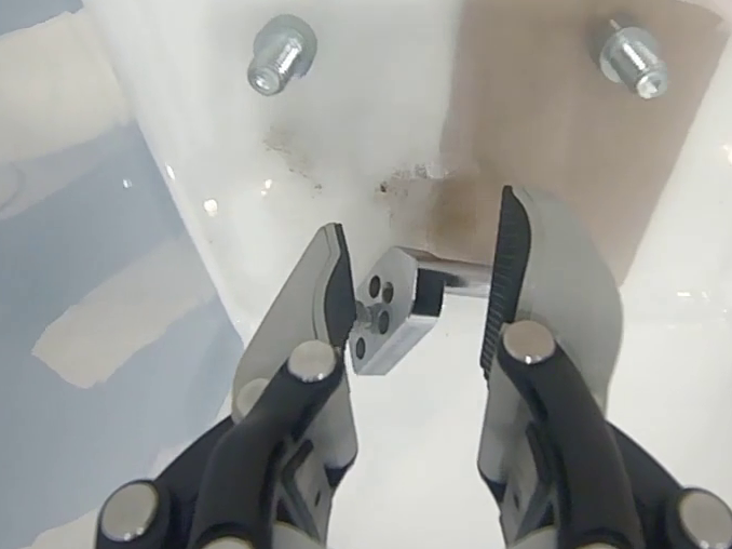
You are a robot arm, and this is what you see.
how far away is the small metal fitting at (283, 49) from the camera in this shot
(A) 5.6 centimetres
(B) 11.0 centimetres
(B)
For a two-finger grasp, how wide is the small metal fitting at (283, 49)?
1.8 centimetres
